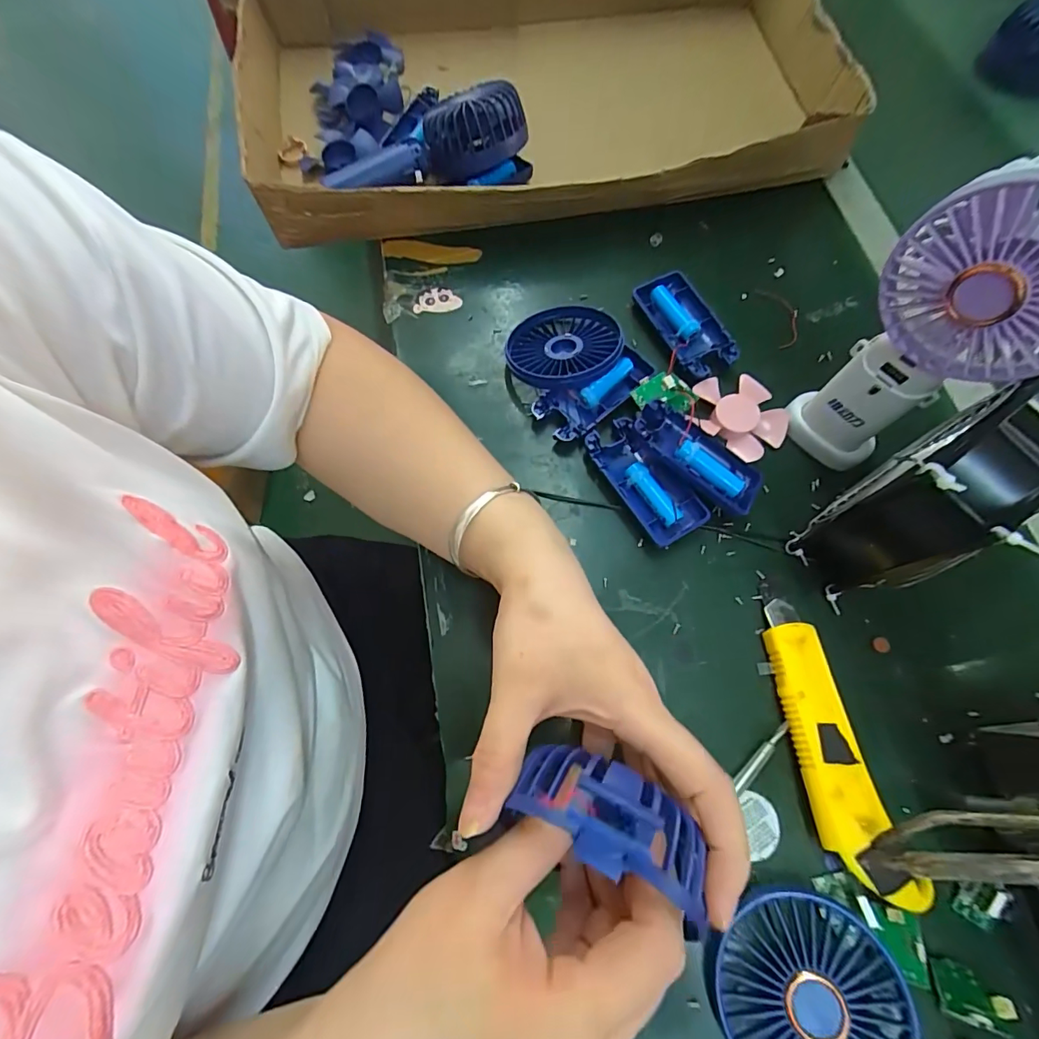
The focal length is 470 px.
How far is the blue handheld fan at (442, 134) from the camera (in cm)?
39.9
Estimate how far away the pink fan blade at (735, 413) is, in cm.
34.7
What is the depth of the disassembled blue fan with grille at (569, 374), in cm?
35.5
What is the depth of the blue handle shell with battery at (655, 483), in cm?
33.0
